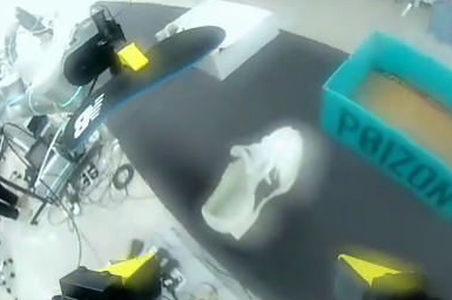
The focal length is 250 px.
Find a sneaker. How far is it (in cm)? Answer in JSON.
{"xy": [251, 181], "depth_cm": 47.7}
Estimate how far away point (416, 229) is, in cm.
44.9
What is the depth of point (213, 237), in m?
0.56
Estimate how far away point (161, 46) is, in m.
0.30
